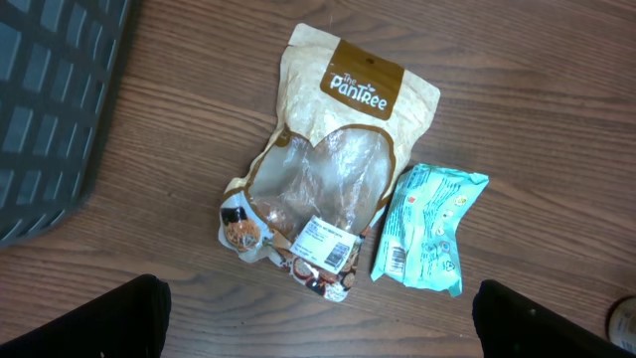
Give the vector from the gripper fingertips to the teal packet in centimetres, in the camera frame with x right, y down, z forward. 10.7, -2.3, 19.0
